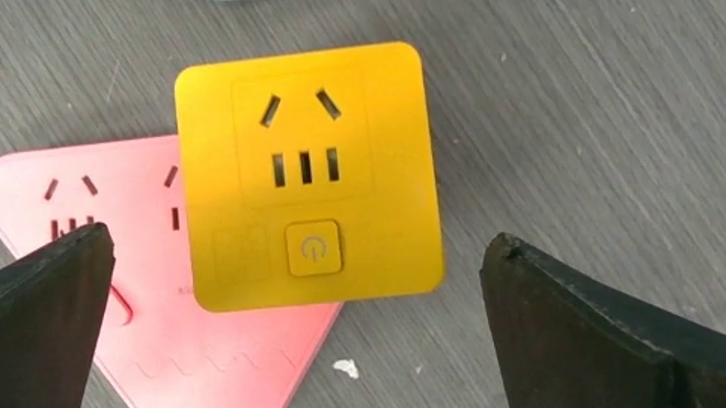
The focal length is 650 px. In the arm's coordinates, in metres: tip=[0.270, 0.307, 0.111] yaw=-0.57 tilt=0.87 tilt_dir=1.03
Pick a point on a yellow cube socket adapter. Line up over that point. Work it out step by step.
Yellow cube socket adapter: pixel (308, 163)
Spot straight below the gripper: (293, 246)
Offset right in the picture ≈ 0.003 m
Offset up in the picture ≈ 0.019 m
Picture right, in the arm's axes = (cos(yaw), sin(yaw)) = (cos(-0.57), sin(-0.57)) = (0.842, -0.540)
Picture up, in the arm's axes = (-sin(yaw), cos(yaw)) = (0.540, 0.842)
Move = offset right * picture right + offset up * picture up = 0.003 * (0.842, -0.540) + 0.019 * (0.540, 0.842) = (0.013, 0.014) m
Goal = tip + move = (0.270, 0.307) + (0.013, 0.014) = (0.283, 0.321) m
Distance to move = sqrt(0.013^2 + 0.014^2) = 0.019 m
Already lined up (within 0.02 m)? 0.019 < 0.02, so yes
